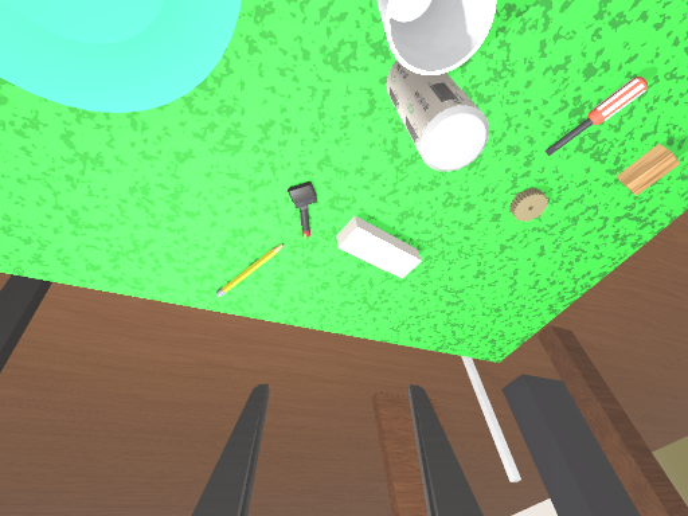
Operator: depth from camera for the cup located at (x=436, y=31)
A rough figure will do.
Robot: 32 centimetres.
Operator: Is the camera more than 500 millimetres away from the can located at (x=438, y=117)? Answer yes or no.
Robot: No.
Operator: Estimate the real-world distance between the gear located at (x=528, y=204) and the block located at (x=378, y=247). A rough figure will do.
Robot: 20 centimetres.
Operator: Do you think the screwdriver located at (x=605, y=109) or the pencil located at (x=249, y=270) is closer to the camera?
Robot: The screwdriver.
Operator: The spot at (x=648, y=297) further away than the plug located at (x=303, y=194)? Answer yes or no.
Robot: Yes.
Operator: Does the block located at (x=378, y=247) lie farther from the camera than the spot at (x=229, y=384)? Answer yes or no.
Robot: No.
